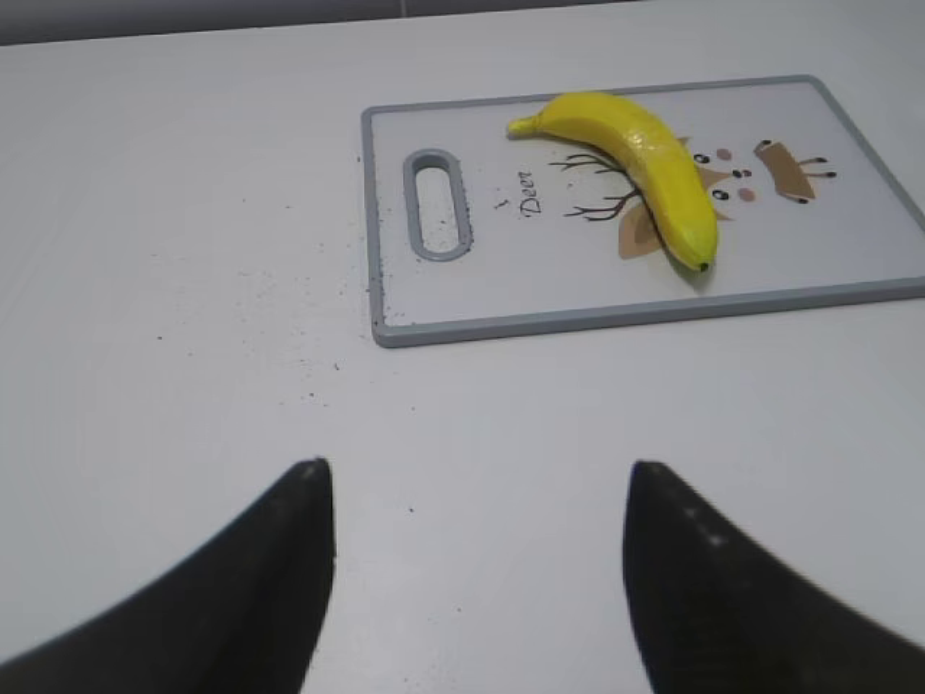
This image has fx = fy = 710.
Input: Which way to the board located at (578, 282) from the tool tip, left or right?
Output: Right.
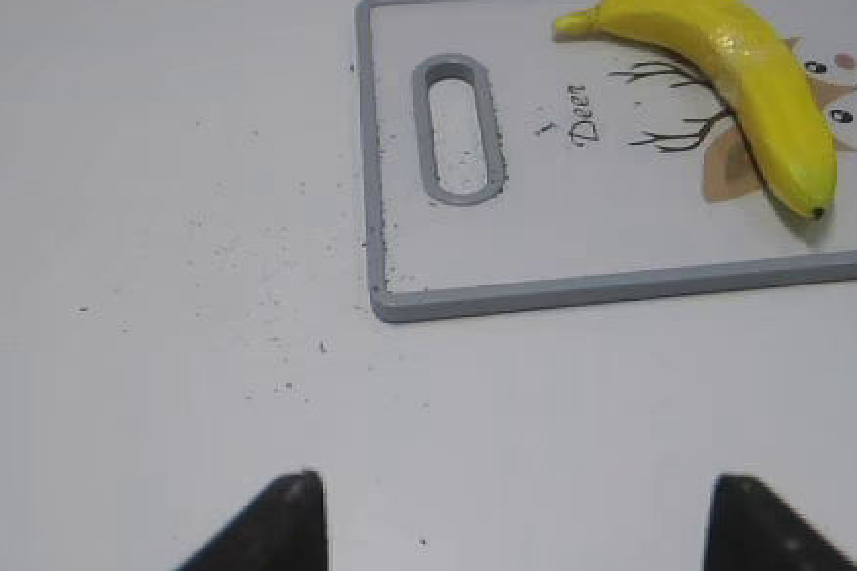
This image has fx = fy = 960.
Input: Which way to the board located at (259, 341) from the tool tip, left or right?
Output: Left.
